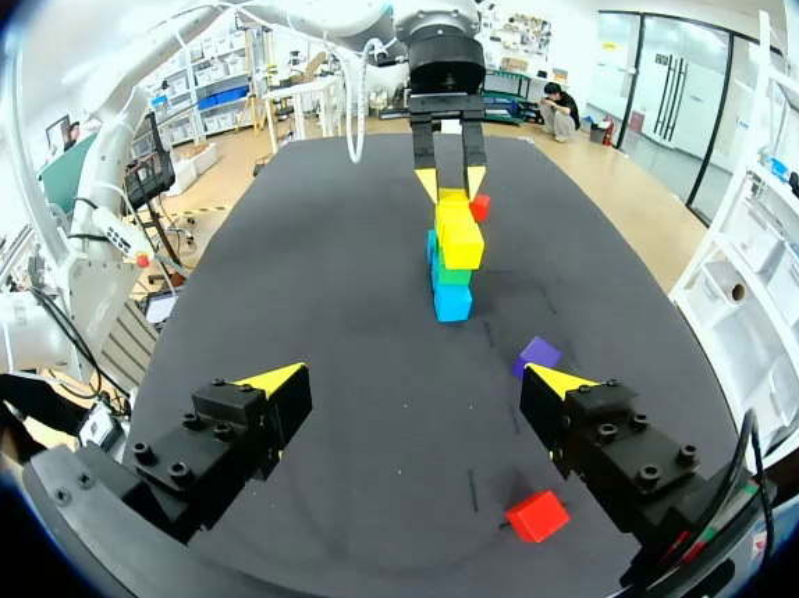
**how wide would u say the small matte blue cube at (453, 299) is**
3.5 centimeters

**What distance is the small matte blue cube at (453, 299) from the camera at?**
27.6 centimeters

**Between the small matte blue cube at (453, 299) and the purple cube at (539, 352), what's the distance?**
9.4 centimeters

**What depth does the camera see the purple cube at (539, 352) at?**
23.2 centimeters

